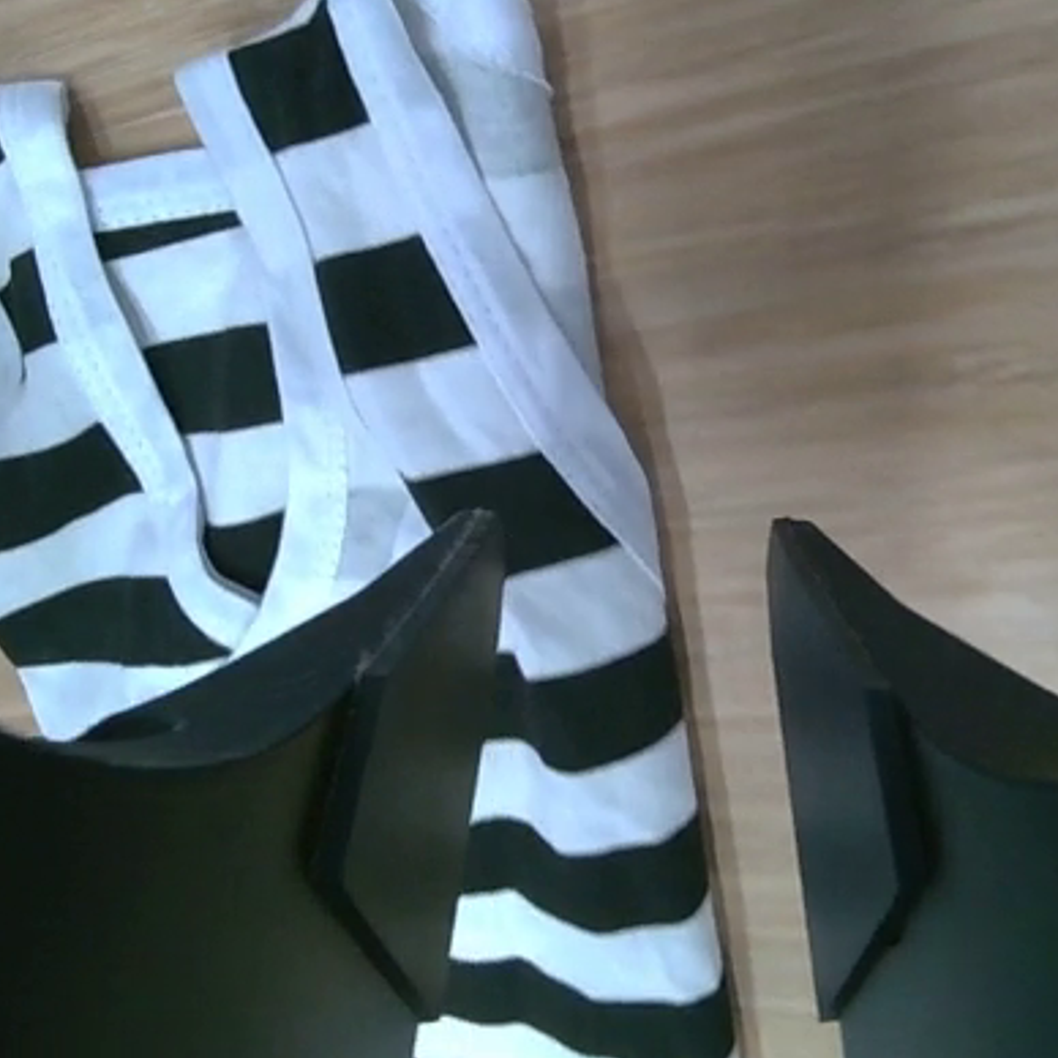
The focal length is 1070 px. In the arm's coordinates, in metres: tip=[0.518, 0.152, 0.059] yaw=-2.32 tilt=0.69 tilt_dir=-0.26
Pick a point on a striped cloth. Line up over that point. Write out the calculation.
Striped cloth: at (282, 344)
Going straight down, the gripper lands at: (707, 456)
Error right in the picture ~ -0.079 m
Error up in the picture ~ 0.014 m
Picture right, in the arm's axes = (cos(yaw), sin(yaw)) = (cos(-2.32), sin(-2.32)) = (-0.681, -0.732)
Picture up, in the arm's axes = (-sin(yaw), cos(yaw)) = (0.732, -0.681)
Move = error right * picture right + error up * picture up = -0.079 * (-0.681, -0.732) + 0.014 * (0.732, -0.681) = (0.064, 0.048) m
New position = tip + move = (0.518, 0.152) + (0.064, 0.048) = (0.582, 0.200) m
Distance to move = sqrt(0.064**2 + 0.048**2) = 0.080 m
Lined up before moving (within 0.02 m)? 0.080 >= 0.02, so no
